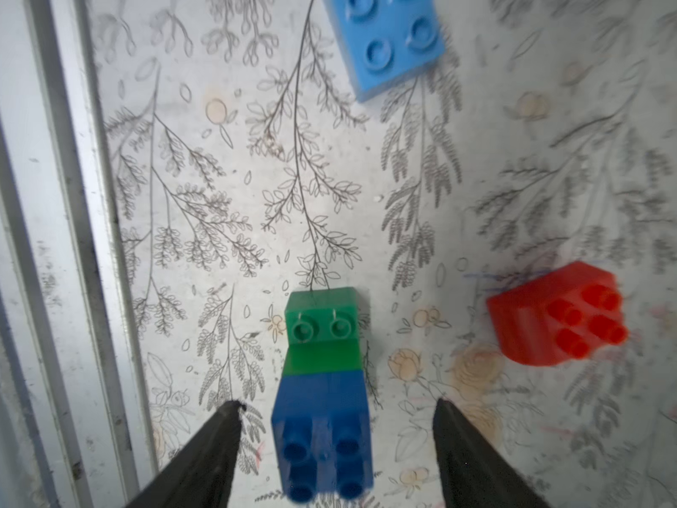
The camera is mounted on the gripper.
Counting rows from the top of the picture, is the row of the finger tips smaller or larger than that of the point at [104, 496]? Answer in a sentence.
The row number is smaller for the finger tips.
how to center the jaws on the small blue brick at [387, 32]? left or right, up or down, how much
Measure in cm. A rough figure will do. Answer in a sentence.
To line the gripper up with the small blue brick at [387, 32], it should move 2 centimeters to the right and 11 centimeters up.
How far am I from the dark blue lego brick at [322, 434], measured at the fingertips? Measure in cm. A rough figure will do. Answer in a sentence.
The dark blue lego brick at [322, 434] sits 1 centimeter from the gripper's fingertips.
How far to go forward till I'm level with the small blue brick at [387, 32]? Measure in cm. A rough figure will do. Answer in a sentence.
Measured along the approach axis, the fingertips are short of the small blue brick at [387, 32] by 6 centimeters.
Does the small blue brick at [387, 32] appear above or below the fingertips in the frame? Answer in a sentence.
In the frame, the small blue brick at [387, 32] is above the fingertips.
